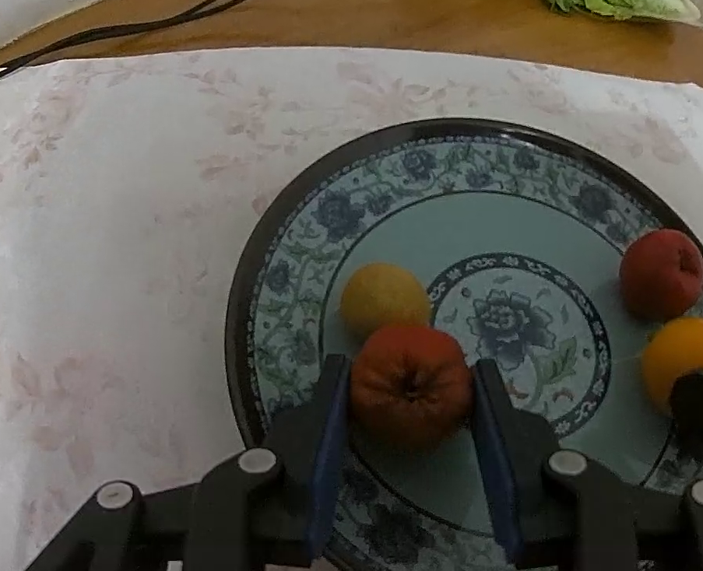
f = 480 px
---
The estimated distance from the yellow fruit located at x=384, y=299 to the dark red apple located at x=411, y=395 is 3.0 centimeters.
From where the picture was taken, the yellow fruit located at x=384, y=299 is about 12.7 centimeters away.
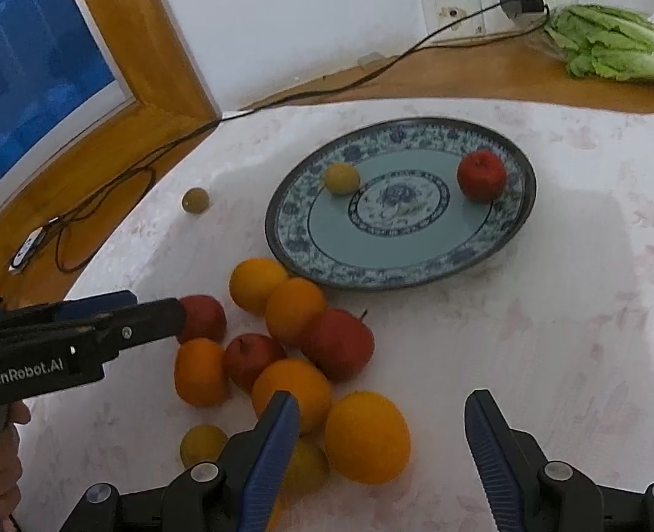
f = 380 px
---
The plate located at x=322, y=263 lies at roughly 22.2 centimeters from the camera.
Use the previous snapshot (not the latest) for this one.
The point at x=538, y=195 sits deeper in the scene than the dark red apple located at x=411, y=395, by 6.8 centimeters.
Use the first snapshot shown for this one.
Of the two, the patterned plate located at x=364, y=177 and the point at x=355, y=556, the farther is the patterned plate located at x=364, y=177.
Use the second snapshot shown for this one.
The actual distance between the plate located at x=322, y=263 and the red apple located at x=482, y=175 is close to 10.6 centimeters.
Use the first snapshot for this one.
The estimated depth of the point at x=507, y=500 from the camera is 7.3 centimeters.
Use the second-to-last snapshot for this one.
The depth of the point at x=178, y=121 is 19.8 centimeters.
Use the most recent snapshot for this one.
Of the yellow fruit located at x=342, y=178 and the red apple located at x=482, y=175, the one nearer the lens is the red apple.
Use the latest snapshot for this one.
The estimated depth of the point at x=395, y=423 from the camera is 13.2 centimeters.
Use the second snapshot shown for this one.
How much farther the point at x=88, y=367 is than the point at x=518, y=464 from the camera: 4.4 centimeters.
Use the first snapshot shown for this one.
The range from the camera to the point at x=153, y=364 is 13.7 centimeters.
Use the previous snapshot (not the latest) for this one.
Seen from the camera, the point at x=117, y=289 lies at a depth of 15.0 centimeters.
